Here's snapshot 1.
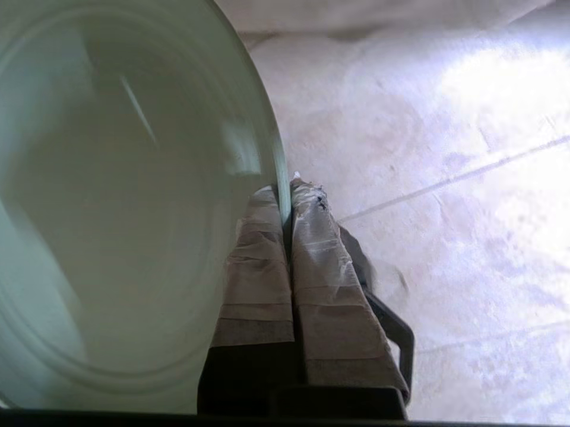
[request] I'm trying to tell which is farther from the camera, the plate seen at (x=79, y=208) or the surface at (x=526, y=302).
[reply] The surface at (x=526, y=302) is further.
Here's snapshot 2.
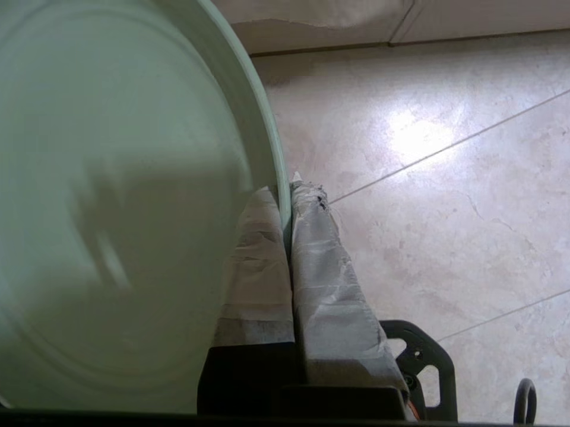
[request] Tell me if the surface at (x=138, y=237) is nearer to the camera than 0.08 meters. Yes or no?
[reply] no
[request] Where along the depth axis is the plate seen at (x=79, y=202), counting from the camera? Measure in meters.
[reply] Somewhere near 0.166 meters.
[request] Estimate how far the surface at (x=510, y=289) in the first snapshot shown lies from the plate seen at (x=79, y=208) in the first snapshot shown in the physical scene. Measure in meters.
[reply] Around 0.738 meters, point to point.
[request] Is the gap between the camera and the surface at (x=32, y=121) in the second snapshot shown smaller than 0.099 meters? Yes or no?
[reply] no
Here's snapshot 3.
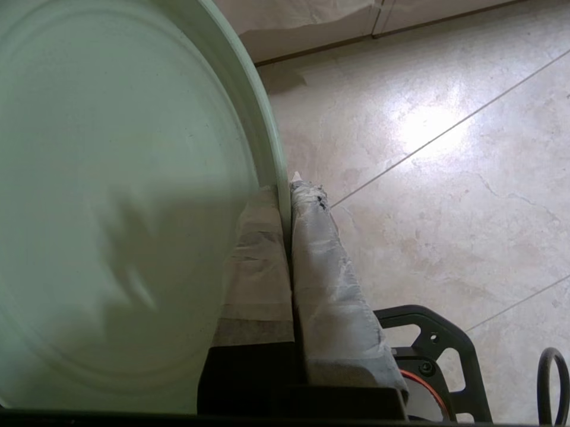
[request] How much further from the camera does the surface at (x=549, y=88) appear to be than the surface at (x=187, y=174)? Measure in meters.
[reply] The surface at (x=549, y=88) is farther by 0.536 meters.
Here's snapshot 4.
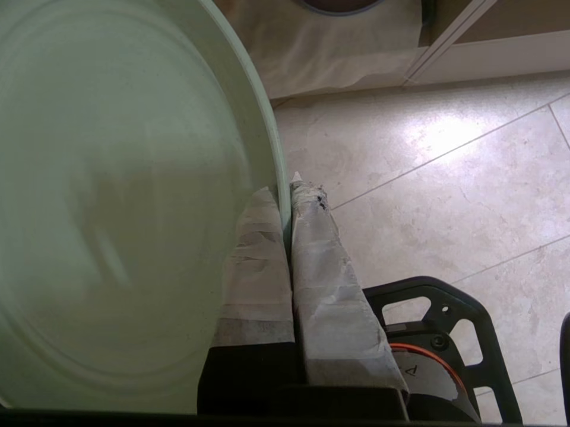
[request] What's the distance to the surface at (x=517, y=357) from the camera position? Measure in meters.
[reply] Looks like 1.095 meters.
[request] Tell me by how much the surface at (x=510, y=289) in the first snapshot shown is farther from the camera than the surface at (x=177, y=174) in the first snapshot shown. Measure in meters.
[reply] About 0.549 meters.
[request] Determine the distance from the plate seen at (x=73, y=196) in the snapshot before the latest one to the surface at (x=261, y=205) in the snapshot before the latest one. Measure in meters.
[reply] Estimated: 0.102 meters.
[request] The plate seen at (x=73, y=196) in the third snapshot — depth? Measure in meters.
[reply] About 0.167 meters.
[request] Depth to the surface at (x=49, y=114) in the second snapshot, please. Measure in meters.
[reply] It's about 0.157 meters away.
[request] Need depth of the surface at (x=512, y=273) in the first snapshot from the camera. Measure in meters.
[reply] Looks like 0.694 meters.
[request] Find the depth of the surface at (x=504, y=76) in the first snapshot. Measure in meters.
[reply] It's about 0.572 meters away.
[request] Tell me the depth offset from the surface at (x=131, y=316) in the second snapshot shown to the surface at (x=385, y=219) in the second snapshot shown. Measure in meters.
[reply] by 0.574 meters
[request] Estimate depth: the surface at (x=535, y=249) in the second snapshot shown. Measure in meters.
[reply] 0.732 meters from the camera.
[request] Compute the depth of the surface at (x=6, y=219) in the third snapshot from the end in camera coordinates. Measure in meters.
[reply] I'd say 0.167 meters.
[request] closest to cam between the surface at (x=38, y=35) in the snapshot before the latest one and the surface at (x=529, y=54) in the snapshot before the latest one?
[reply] The surface at (x=38, y=35) in the snapshot before the latest one, by the look of it.
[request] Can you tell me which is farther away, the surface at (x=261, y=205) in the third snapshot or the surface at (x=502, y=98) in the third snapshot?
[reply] The surface at (x=502, y=98) in the third snapshot sits farther back.
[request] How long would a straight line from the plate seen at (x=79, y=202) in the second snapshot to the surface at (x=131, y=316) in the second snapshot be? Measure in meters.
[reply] I'd say 0.056 meters.
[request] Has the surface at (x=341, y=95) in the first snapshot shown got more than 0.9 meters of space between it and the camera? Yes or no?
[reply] no
